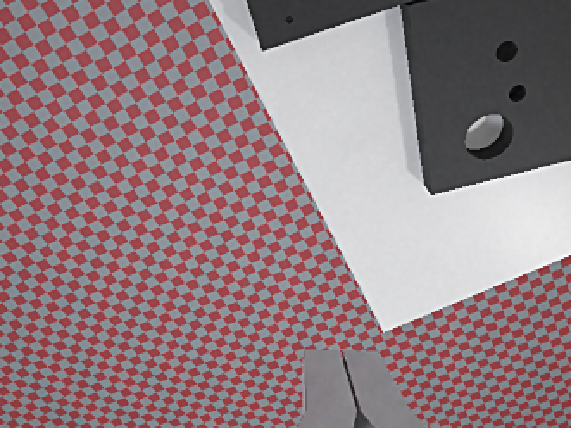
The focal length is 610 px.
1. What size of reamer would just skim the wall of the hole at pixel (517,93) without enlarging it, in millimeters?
12 mm
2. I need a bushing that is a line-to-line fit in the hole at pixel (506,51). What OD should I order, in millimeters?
14 mm
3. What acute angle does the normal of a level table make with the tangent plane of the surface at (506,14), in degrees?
90°
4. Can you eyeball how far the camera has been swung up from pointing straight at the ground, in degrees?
30°
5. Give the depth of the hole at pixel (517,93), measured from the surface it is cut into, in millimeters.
15 mm
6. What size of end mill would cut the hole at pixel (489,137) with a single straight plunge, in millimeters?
35 mm
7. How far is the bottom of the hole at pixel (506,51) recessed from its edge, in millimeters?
11 mm
